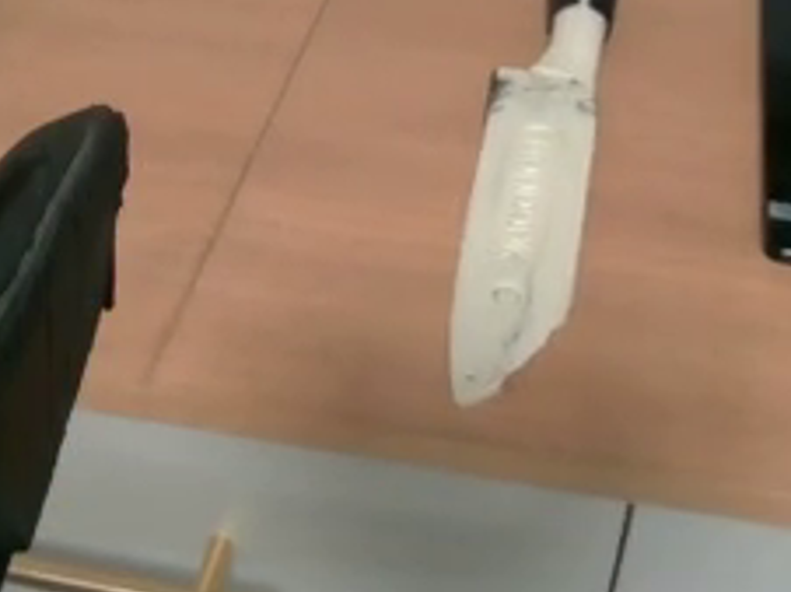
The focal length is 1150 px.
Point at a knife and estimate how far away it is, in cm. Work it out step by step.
Location: (530, 180)
Edges: (481, 152), (591, 169)
Size in pixels = √((591 - 481)² + (169 - 152)²) = 111 px
Real size ≈ 4.0 cm
Distance from the camera = focal length × real size / size in pixels = 1150 × 4.0 / 111 = 41.4 cm
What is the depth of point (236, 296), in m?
0.378
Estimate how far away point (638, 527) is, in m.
0.379
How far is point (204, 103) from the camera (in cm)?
44.3
